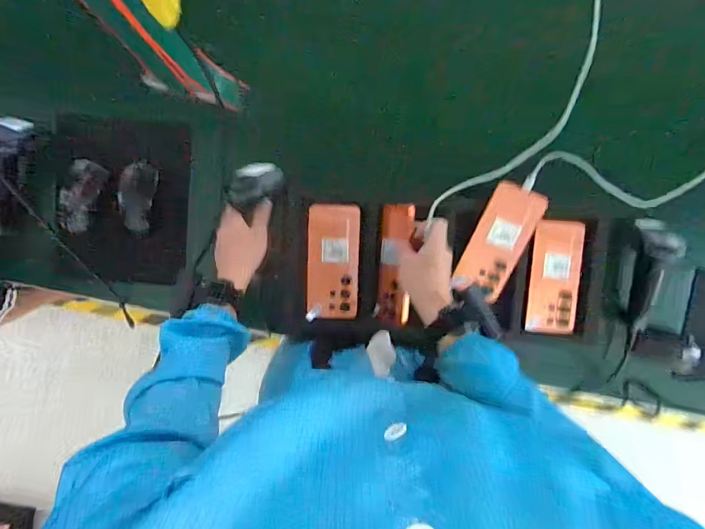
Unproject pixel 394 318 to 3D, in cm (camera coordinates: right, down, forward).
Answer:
(5.9, 7.7, 58.3)

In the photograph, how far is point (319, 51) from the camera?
0.530m

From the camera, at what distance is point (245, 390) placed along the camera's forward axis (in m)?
0.556

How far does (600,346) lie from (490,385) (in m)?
0.411

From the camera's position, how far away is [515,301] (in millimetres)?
638

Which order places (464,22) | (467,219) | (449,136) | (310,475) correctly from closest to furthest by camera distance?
(310,475), (464,22), (449,136), (467,219)

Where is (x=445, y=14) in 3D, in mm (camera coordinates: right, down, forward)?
(109, -296, 484)

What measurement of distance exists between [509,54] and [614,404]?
1.965 ft

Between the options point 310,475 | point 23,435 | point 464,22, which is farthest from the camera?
point 23,435

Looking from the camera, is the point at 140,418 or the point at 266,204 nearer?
the point at 140,418

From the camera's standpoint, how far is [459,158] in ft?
1.793

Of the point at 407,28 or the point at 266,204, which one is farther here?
the point at 266,204

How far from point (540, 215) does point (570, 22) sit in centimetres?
26.6

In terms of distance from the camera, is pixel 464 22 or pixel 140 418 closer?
pixel 140 418

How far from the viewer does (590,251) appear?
71.6cm

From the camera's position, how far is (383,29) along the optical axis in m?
0.514

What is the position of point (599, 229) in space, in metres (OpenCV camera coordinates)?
(0.415, -0.059, 0.702)

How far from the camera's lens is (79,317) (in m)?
1.297

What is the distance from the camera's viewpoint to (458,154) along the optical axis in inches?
21.47

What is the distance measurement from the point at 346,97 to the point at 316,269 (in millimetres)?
249

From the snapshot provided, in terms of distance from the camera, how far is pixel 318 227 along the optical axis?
605mm

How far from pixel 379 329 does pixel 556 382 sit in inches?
15.72

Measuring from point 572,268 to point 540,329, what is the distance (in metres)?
0.105
